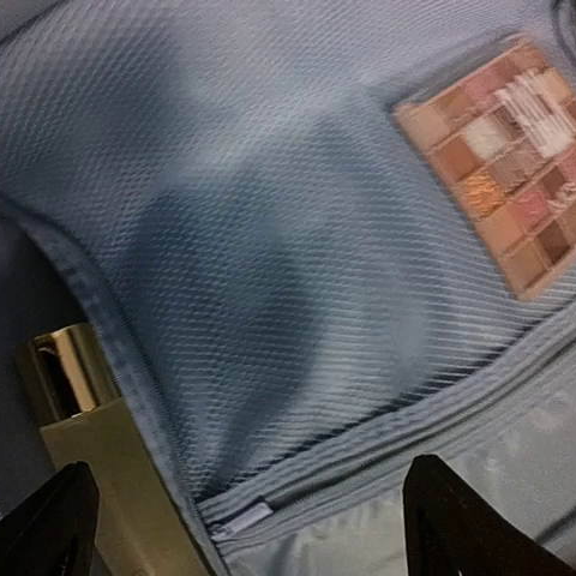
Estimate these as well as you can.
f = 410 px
Would a right-to-left scan of this photo reach the eyeshadow palette seen at (514, 162) before the gold-capped bottle seen at (100, 420)?
yes
Suppose the photo is turned upside down. Does the gold-capped bottle seen at (100, 420) end up nearer the top than the eyeshadow palette seen at (514, 162)?
yes
If I nudge the gold-capped bottle seen at (100, 420) away from the eyeshadow palette seen at (514, 162), which way does it travel in the photo, left or right?
left
If the robot must leave behind whichever item appears nearer the bottom of the photo, which of the eyeshadow palette seen at (514, 162) or the gold-capped bottle seen at (100, 420) does it take?
the eyeshadow palette
